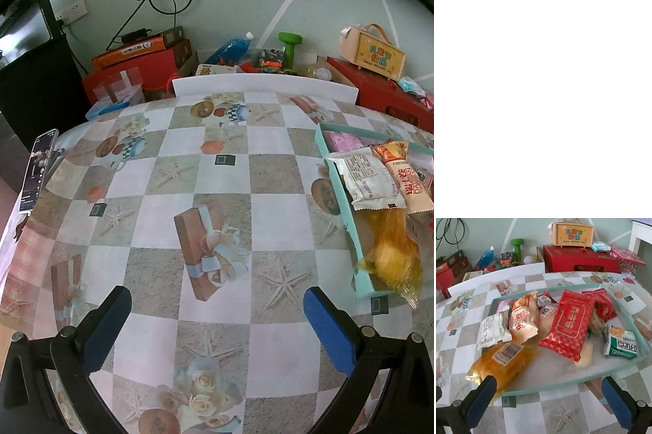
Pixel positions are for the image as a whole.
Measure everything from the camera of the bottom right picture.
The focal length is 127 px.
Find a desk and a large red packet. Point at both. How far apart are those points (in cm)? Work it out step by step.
Desk: pixel (566, 420), depth ≈ 15.4 cm
Large red packet: pixel (567, 328), depth ≈ 17.5 cm
Difference across the image ≈ 13.3 cm
Depth difference = 17.5 − 15.4 = 2.1 cm
Total distance = √(difference across the image² + depth difference²) = √(13.3² + 2.1²) = 13.5 cm
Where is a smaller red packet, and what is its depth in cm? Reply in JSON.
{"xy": [604, 306], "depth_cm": 22.6}
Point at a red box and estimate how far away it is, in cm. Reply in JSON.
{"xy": [580, 260], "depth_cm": 43.5}
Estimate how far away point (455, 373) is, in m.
0.200
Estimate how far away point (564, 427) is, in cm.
14.8
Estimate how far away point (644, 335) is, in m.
0.220
